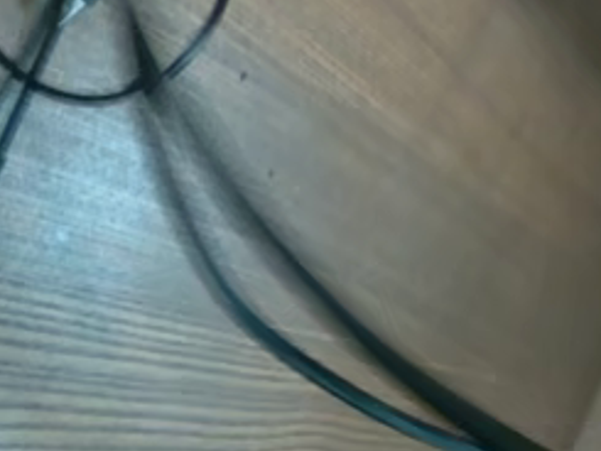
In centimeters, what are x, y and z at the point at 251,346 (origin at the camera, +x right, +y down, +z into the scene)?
(-2.6, 6.2, 41.0)

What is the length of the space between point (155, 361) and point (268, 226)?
0.281ft

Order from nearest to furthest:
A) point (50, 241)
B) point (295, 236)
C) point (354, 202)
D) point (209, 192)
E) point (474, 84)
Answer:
point (50, 241) < point (209, 192) < point (295, 236) < point (354, 202) < point (474, 84)

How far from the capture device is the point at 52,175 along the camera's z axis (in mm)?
279

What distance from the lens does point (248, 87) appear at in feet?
1.142

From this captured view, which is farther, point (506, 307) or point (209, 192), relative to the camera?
point (506, 307)

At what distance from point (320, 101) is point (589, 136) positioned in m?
0.358

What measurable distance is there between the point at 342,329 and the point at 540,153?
23.2 centimetres

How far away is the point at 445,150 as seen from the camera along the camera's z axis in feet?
1.656

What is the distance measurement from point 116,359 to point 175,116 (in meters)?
0.107

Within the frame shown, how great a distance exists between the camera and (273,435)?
455 millimetres

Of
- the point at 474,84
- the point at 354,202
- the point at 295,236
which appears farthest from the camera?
the point at 474,84

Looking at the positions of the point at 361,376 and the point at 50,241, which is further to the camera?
the point at 361,376

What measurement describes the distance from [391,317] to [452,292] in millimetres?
73

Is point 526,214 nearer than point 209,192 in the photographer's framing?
No

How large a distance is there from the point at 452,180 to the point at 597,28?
0.189 m

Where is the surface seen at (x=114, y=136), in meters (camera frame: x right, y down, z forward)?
(-0.071, -0.034, 0.296)

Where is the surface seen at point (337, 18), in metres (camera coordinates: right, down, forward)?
(0.015, -0.096, 0.382)

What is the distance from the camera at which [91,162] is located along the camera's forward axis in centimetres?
29.1

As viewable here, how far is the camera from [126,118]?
0.298 m

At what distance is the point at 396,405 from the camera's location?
22.26 inches

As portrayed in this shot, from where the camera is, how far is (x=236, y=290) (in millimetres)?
386

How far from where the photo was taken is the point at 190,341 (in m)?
0.371
